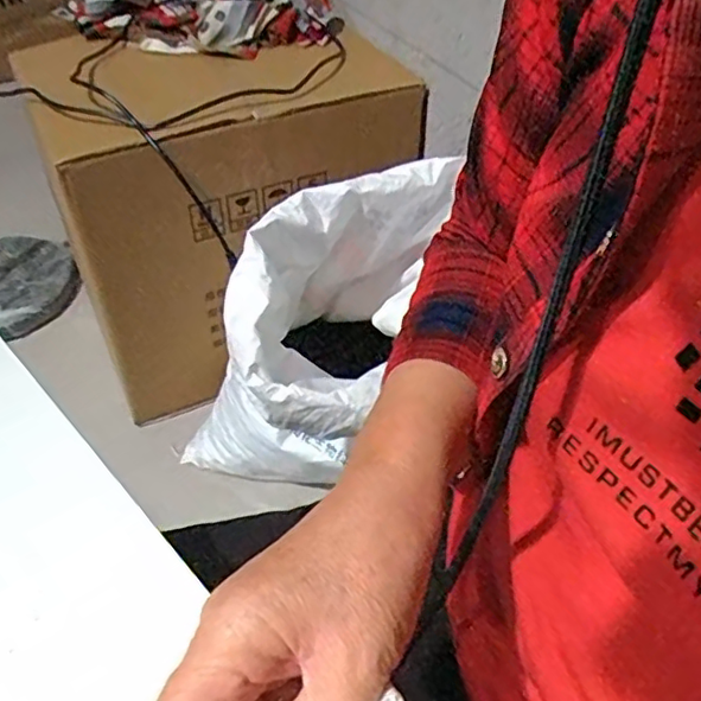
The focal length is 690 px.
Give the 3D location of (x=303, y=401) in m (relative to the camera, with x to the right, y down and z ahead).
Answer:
(-0.045, 0.048, 0.650)

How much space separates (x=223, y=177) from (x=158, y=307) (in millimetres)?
207

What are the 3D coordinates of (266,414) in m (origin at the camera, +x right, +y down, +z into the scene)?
(-0.083, 0.063, 0.679)

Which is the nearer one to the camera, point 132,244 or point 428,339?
point 428,339

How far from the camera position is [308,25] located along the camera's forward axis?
1.036 meters

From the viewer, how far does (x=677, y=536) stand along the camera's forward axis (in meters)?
0.235

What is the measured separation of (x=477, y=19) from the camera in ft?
2.716

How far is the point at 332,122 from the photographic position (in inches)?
37.75

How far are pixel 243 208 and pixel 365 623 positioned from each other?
78.6cm

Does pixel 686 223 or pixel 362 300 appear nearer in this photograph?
pixel 686 223

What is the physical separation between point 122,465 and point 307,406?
1.733ft

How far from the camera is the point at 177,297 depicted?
3.190ft

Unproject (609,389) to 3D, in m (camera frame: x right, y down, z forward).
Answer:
(0.090, 0.014, 0.243)

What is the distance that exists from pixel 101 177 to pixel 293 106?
0.893 ft

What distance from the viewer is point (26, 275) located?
1.347 metres

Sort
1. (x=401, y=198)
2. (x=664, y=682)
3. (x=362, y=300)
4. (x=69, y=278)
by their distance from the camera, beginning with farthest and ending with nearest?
(x=69, y=278) → (x=362, y=300) → (x=401, y=198) → (x=664, y=682)

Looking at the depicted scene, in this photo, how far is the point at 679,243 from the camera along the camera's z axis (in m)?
0.214

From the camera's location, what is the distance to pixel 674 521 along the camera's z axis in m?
0.236

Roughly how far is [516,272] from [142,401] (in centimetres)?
87.9

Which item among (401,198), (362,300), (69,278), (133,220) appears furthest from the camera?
(69,278)

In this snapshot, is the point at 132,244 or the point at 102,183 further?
the point at 132,244

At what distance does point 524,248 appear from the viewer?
267 millimetres

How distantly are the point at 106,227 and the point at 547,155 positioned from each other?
0.705 metres
